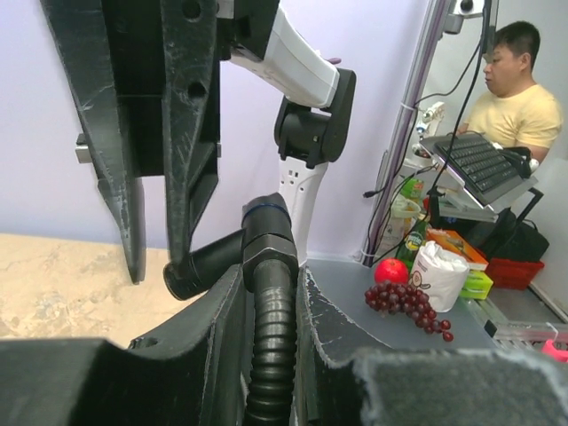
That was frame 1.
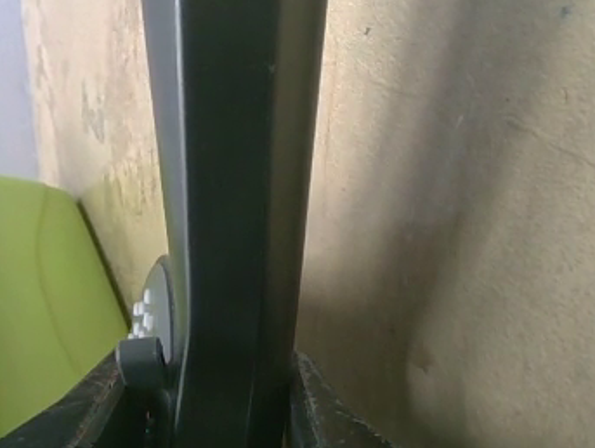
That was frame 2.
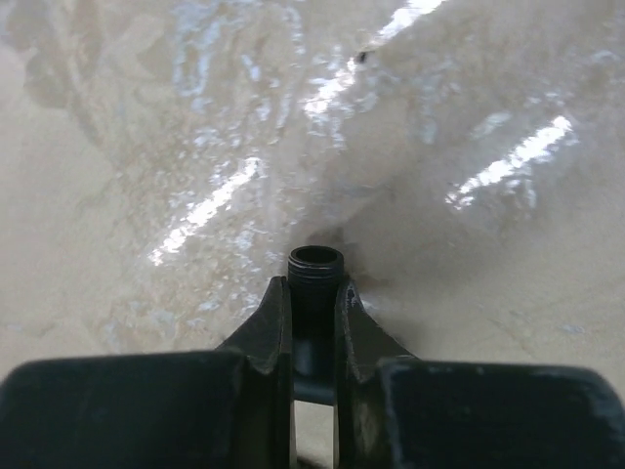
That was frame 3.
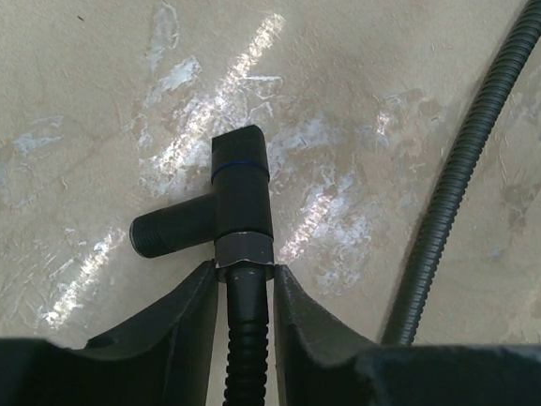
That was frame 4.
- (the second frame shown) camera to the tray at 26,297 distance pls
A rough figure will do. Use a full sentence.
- Seen from the camera, the tray at 26,297 lies at a depth of 0.31 meters.
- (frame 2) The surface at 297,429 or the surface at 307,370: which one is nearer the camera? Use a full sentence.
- Between the surface at 297,429 and the surface at 307,370, the one that comes first in depth is the surface at 297,429.
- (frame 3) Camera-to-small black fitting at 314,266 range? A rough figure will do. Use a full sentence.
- The small black fitting at 314,266 has a depth from the camera of 0.13 meters.
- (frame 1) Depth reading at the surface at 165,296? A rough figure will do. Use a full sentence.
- From the lens, the surface at 165,296 is about 0.70 meters away.
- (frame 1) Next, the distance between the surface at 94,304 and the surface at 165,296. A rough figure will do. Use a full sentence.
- The direct distance between the surface at 94,304 and the surface at 165,296 works out to 0.13 meters.
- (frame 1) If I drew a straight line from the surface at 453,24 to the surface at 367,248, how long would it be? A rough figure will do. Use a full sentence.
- Measured point to point, the surface at 453,24 and the surface at 367,248 are 0.54 meters apart.
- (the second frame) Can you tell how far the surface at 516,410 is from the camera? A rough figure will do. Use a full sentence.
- Measured from the camera, the surface at 516,410 is 0.11 meters away.
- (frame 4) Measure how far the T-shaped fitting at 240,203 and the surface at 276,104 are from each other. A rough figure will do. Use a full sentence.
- Taking depth into account, the T-shaped fitting at 240,203 and the surface at 276,104 are 0.07 meters apart.
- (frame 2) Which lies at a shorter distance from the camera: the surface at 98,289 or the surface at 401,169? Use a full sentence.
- Looking at the surface at 98,289 and the surface at 401,169, what sits nearer the lens is the surface at 401,169.
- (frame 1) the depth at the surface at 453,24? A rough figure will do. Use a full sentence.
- The distance between the camera and the surface at 453,24 comes out to 0.70 meters.
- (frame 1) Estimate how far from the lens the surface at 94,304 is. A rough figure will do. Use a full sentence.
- The z-distance from the camera to the surface at 94,304 is 0.65 meters.
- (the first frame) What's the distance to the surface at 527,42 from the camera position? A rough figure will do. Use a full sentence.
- The depth of the surface at 527,42 is 1.51 meters.
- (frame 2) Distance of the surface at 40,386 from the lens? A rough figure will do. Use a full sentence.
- The camera sees the surface at 40,386 at a depth of 0.27 meters.
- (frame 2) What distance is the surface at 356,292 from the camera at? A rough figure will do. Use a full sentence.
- The image puts the surface at 356,292 at a depth of 0.15 meters.
